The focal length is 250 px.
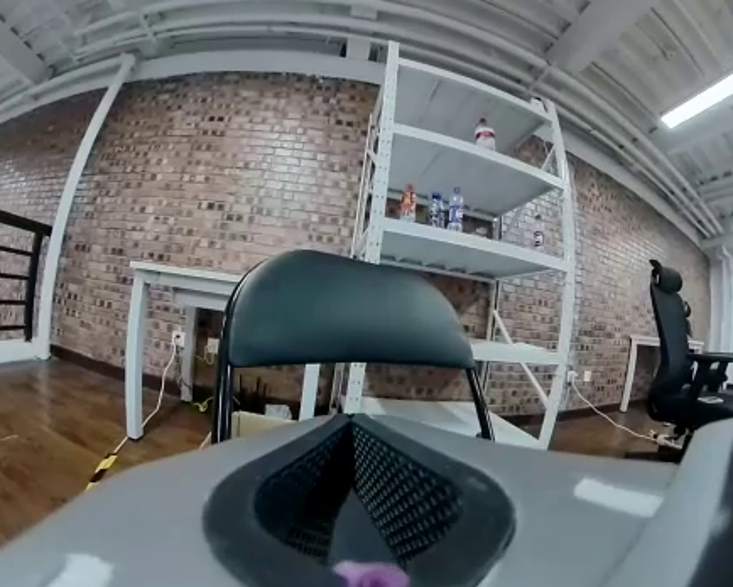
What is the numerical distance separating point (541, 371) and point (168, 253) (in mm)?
2691

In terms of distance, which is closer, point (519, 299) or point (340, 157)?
point (340, 157)

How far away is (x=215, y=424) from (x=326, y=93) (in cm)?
204.3

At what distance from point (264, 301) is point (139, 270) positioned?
864mm

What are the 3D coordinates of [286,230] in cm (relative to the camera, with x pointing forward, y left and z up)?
(143.7, 47.2, 37.9)

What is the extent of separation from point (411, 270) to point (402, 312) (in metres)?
1.129

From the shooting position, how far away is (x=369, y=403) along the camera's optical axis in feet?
4.357

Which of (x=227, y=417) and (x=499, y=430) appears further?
(x=499, y=430)

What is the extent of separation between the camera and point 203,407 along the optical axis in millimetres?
1190

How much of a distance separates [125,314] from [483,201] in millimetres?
2376

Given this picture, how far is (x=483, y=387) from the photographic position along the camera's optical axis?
155.8cm

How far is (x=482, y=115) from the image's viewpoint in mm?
1214

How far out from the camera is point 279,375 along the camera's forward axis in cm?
137.5

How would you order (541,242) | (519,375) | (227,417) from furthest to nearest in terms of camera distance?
(519,375) → (541,242) → (227,417)

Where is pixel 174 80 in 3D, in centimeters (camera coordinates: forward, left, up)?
(130.9, 145.9, 170.0)

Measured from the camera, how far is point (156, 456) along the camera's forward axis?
2.290ft

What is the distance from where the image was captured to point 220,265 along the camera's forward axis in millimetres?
1355

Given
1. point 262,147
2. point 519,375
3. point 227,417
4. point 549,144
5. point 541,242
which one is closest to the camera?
point 227,417

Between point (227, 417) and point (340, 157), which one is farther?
point (340, 157)

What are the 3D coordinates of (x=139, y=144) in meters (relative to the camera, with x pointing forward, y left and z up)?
(1.265, 1.613, 1.098)

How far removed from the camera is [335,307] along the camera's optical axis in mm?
369

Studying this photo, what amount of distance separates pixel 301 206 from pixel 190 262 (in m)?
0.765

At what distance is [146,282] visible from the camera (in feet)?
2.574
